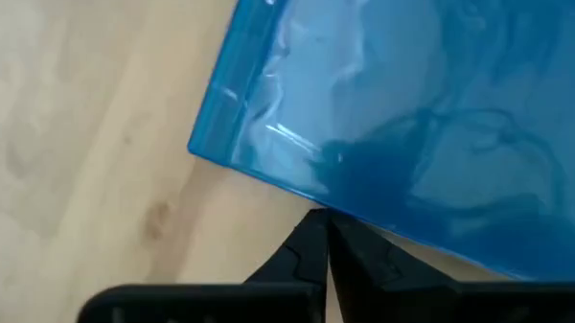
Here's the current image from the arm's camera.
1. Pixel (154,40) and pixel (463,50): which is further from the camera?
pixel (154,40)
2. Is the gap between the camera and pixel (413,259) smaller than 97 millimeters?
yes
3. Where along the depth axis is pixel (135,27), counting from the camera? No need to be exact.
approximately 128 millimeters
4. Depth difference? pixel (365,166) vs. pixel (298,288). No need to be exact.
approximately 71 millimeters
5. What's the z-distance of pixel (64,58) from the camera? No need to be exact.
approximately 131 millimeters
